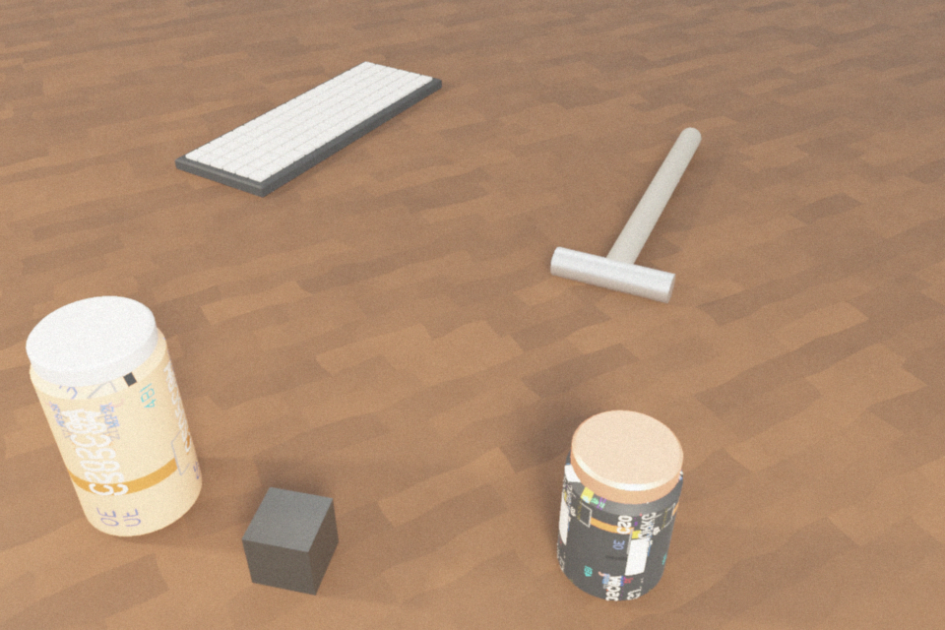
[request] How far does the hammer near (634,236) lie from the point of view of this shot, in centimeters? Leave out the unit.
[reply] 82.5
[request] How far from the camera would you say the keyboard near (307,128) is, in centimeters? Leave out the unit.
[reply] 103.5
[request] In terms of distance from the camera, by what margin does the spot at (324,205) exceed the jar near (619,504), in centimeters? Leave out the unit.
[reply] 44.2
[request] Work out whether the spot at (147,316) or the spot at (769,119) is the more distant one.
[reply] spot at (769,119)
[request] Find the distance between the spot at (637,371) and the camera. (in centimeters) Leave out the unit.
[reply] 70.5
